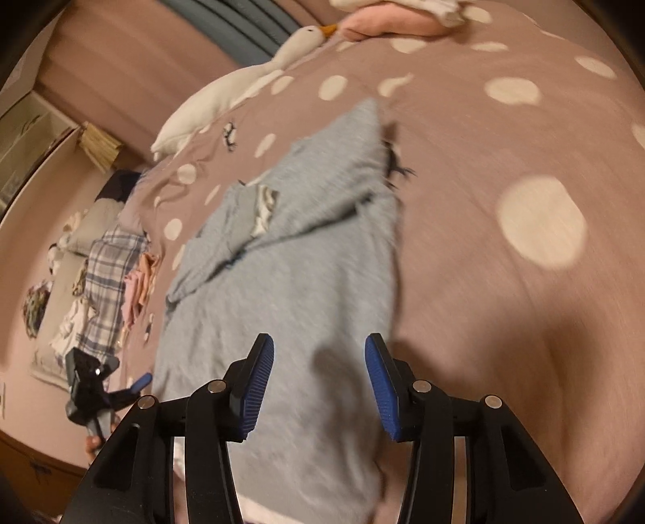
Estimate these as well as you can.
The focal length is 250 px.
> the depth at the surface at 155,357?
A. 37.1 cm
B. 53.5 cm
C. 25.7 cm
A
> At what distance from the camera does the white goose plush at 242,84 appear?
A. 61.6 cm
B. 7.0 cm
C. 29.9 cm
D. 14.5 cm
A
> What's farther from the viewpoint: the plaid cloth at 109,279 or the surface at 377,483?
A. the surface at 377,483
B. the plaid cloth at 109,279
B
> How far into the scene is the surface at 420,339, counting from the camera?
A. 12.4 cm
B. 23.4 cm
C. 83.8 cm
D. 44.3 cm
A
